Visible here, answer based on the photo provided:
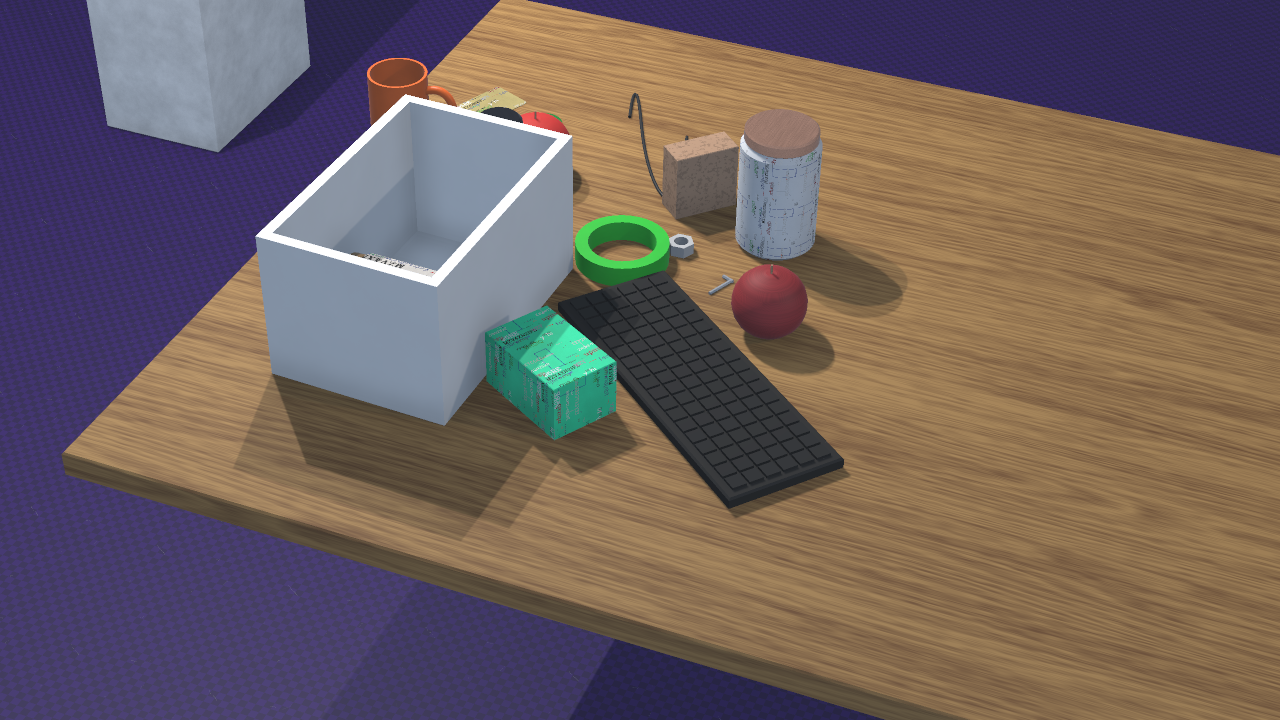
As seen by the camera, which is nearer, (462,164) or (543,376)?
(543,376)

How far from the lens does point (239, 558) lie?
2916 mm

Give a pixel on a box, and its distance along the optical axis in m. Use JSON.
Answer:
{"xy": [700, 175], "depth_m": 2.299}

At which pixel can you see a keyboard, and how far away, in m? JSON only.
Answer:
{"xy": [701, 389], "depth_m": 2.050}

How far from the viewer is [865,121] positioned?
2.500 meters

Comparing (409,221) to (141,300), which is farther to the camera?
(141,300)

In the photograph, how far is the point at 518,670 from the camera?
2.753 metres

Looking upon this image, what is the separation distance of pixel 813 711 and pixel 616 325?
802mm

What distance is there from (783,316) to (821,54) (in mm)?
2091

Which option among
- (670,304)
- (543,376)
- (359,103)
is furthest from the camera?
(359,103)

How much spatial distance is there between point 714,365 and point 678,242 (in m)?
0.239

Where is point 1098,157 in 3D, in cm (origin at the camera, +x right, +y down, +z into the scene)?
(55.0, -24.3, 244.2)

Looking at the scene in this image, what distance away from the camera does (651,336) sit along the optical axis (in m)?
2.122

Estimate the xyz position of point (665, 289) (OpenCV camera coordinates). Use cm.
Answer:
(2.7, -7.6, 218.5)

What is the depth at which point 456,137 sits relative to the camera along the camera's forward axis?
7.185 ft

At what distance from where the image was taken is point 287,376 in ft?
6.823

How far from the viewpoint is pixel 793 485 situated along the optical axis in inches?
77.13

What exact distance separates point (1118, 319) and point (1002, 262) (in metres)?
0.151

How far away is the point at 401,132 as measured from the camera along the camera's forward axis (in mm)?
2190
